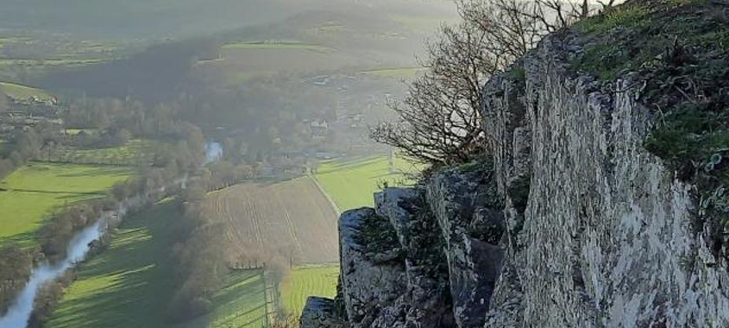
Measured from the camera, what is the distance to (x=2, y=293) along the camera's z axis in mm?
70311

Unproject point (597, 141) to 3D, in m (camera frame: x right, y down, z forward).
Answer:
(2.76, -0.25, 8.70)

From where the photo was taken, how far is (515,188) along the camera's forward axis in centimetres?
1399

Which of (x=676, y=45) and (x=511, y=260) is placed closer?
(x=676, y=45)

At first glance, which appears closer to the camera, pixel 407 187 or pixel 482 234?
pixel 482 234

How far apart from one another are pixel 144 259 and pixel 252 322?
1830 cm

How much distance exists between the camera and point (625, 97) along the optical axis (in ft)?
26.6

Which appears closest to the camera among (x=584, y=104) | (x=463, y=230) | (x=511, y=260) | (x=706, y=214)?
(x=706, y=214)

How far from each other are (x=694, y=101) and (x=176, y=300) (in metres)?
61.2

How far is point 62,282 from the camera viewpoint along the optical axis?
240 ft

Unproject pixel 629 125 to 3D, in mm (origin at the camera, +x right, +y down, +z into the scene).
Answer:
(2839, -400, 7823)

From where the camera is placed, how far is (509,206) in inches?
538

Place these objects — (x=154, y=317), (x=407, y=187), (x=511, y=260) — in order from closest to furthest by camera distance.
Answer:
(x=511, y=260) → (x=407, y=187) → (x=154, y=317)

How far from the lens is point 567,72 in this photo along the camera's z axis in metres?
10.4

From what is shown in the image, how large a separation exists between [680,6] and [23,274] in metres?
71.9

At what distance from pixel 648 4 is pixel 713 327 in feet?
30.0

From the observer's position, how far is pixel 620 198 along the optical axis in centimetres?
774

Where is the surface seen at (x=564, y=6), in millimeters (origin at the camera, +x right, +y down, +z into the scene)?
(6083, -4735, 22164)

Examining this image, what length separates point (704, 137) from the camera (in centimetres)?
639

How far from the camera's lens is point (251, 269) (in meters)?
74.2

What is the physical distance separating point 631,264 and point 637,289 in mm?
306

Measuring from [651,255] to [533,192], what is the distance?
529cm

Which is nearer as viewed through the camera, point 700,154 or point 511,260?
point 700,154
